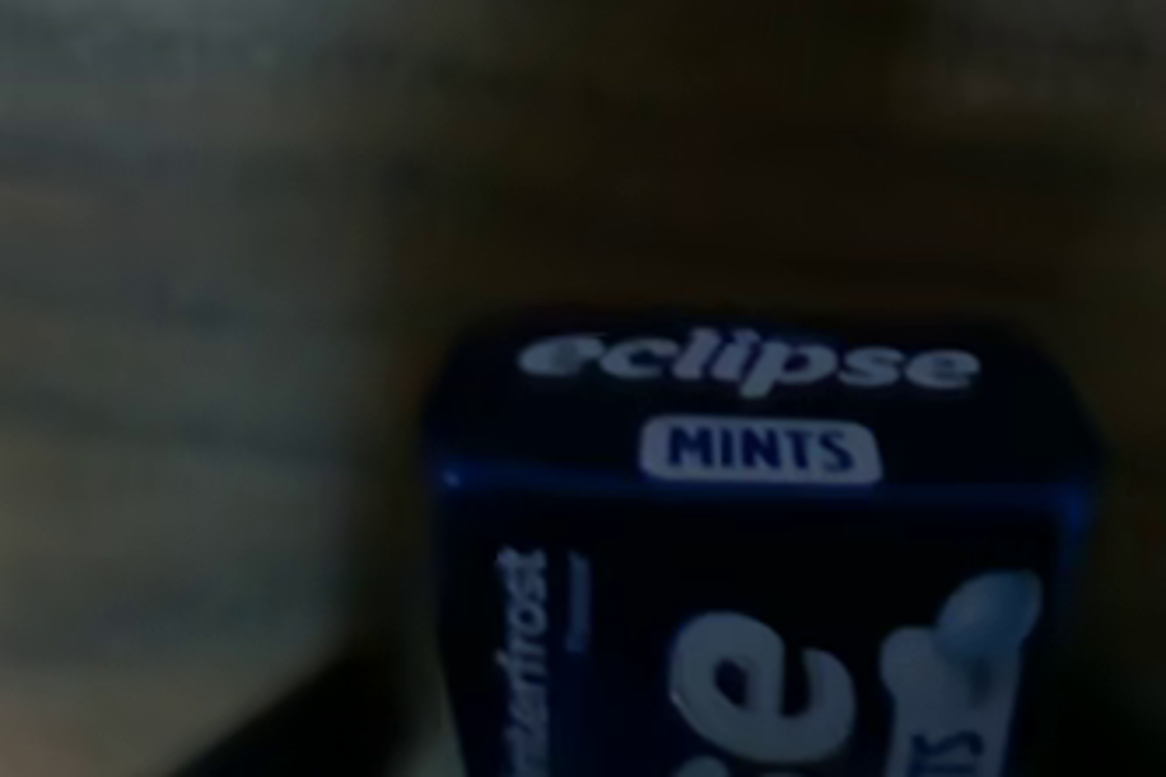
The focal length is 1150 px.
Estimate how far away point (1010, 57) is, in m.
0.074
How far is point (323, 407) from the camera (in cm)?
8.4
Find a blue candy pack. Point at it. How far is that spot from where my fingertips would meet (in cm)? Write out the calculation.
Where the fingertips would meet: at (718, 657), depth: about 9.9 cm
Blue candy pack: at (765, 505), depth: about 6.3 cm
Ahead = object depth - fingertip depth = 6.3 - 9.9 = -3.6 cm
Right of the fingertips: about 0.2 cm
Down from the fingertips: about -1.9 cm
Distance = sqrt(ahead^2 + right^2 + down^2) = sqrt((-3.6)^2 + 0.2^2 + (-1.9)^2) = 4.1 cm
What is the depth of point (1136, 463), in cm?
8.6
